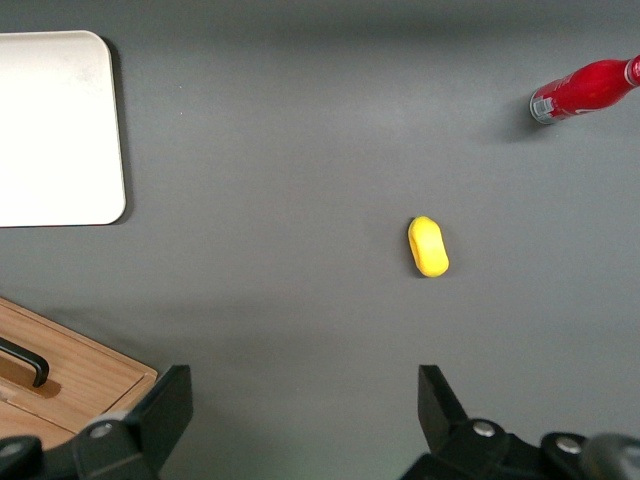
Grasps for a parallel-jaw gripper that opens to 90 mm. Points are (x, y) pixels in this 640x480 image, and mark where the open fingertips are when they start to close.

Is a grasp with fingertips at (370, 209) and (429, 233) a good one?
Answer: No

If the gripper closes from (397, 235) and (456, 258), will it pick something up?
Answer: Yes

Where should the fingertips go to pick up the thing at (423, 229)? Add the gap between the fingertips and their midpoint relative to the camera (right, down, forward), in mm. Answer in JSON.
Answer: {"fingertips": [[404, 251], [446, 240]], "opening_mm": 60, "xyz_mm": [138, 8, 530]}

